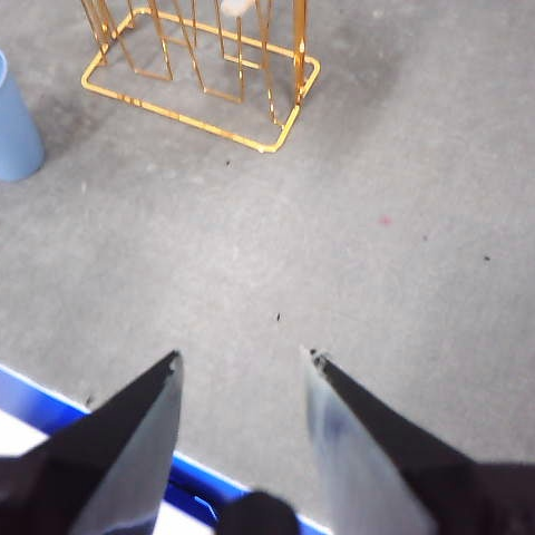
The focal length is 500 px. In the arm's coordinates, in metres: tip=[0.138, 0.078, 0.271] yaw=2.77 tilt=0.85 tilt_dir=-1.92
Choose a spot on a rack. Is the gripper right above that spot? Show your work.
Rack: at (177, 115)
Where the gripper would land: (255, 468)
Offset right in the picture: about -0.080 m
Offset up in the picture: about 0.328 m
Picture right, in the arm's axes = (cos(yaw), sin(yaw)) = (cos(2.77), sin(2.77)) = (-0.932, 0.363)
Picture up, in the arm's axes = (-sin(yaw), cos(yaw)) = (-0.363, -0.932)
Move = offset right * picture right + offset up * picture up = -0.080 * (-0.932, 0.363) + 0.328 * (-0.363, -0.932) = (-0.045, -0.335) m
New position = tip + move = (0.138, 0.078) + (-0.045, -0.335) = (0.093, -0.257) m
Length of the move = sqrt((-0.045)^2 + (-0.335)^2) = 0.338 m
Lined up (within 0.02 m)? 0.338 >= 0.02, so no
